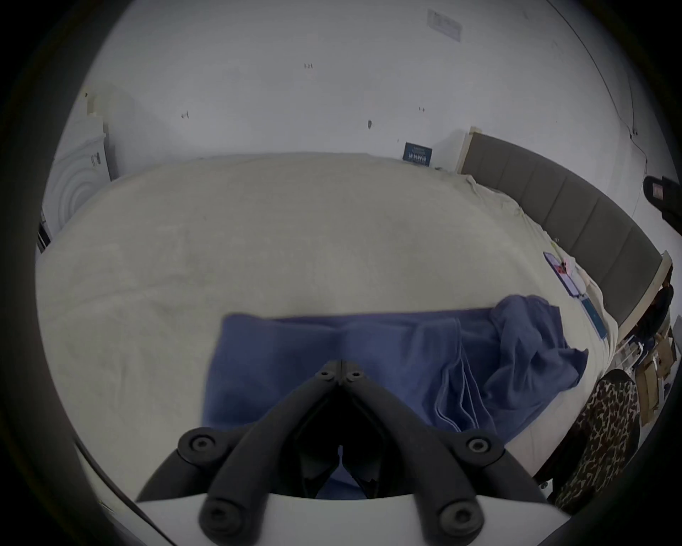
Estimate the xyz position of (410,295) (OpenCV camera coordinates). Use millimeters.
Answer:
(81, 26, 227)

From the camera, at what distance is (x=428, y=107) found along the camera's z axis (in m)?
0.78

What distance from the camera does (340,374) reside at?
9.1cm

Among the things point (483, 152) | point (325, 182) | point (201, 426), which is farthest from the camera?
point (483, 152)

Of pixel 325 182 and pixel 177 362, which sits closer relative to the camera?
pixel 177 362

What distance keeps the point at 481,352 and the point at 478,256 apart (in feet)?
0.70

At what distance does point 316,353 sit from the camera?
154 millimetres

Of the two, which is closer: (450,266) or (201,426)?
(201,426)

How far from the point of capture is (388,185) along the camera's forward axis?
0.51 metres

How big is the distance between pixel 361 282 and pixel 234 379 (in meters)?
0.16

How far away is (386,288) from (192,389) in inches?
8.72

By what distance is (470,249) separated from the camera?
0.33 meters

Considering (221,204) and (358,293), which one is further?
(221,204)

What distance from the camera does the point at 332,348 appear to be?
6.22 inches

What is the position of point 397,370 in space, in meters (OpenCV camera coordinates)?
(0.046, 0.080, 0.151)

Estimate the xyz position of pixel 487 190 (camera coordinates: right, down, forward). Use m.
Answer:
(0.654, -0.374, 0.700)

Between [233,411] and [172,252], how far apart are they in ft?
0.77

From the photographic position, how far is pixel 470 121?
81.0cm

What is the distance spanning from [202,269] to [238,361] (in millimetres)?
134

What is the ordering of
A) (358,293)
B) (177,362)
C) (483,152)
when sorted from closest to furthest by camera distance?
(177,362)
(358,293)
(483,152)

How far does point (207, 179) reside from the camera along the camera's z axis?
443mm

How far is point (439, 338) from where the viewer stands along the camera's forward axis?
6.74 inches

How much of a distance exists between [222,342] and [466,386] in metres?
0.22
